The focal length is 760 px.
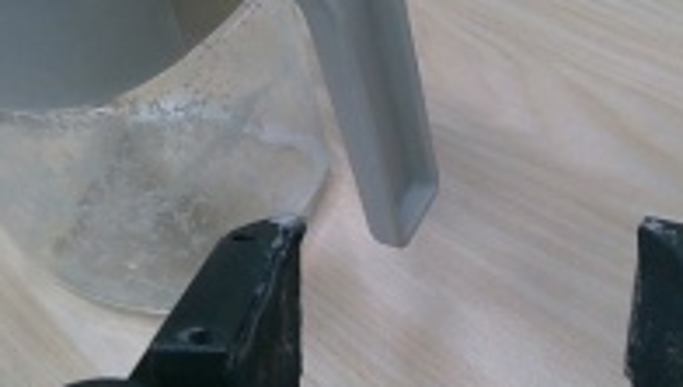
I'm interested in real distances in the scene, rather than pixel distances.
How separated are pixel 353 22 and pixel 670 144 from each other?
0.116m

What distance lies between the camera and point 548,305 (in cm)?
17.3

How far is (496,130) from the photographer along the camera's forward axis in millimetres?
216

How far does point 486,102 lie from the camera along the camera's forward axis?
0.738 feet

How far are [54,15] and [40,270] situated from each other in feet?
0.321

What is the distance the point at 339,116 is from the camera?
0.458 feet

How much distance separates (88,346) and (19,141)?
0.191ft

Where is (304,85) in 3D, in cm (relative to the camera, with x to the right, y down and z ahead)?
(-0.8, -2.6, 18.6)

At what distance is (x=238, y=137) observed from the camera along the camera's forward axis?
16.5cm

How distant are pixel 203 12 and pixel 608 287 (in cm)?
10.8

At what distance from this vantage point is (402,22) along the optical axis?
14.0cm

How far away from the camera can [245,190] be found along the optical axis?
173mm

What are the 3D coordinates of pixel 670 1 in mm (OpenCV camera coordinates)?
(110, -64, 247)

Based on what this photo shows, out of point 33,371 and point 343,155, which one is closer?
point 33,371

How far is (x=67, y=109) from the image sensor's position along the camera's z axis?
13.8 centimetres

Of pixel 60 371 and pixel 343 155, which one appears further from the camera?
pixel 343 155

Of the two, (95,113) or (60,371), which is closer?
(95,113)

